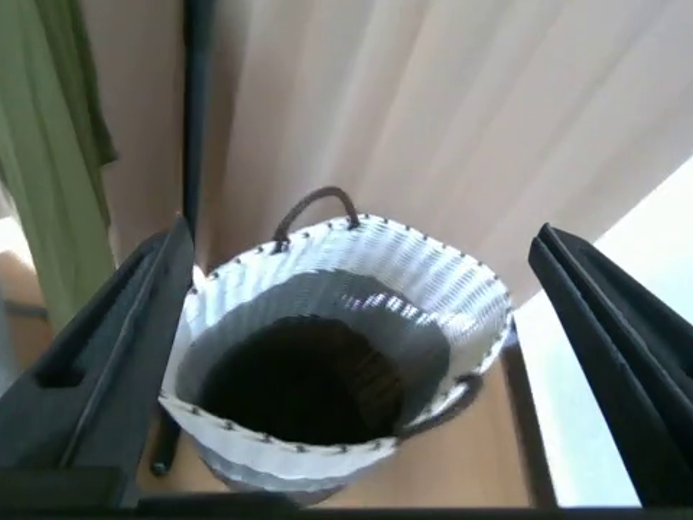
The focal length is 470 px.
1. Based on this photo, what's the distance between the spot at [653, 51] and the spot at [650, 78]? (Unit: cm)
~3.9 centimetres
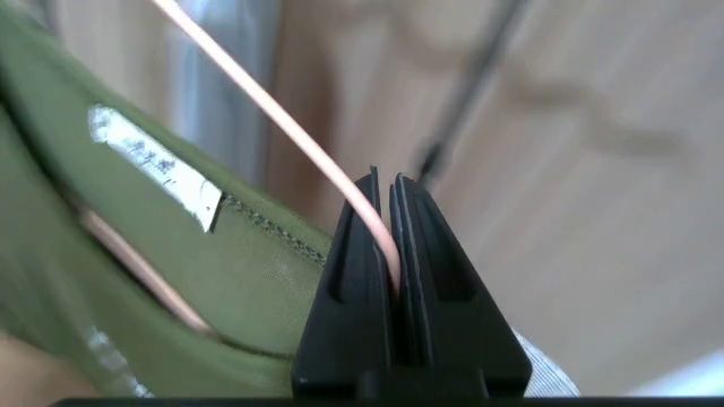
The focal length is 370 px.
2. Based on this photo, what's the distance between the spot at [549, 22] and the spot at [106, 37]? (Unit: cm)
~90.4 centimetres
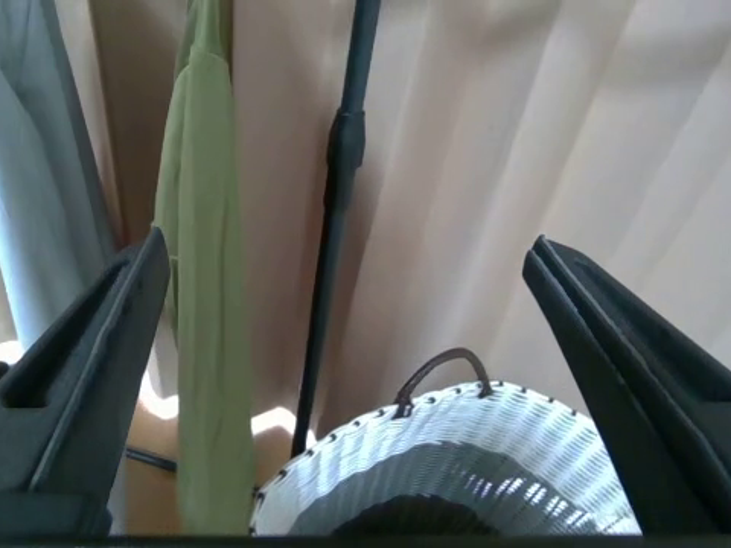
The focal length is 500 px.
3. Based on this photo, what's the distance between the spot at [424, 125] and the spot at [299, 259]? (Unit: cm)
~29.2 centimetres
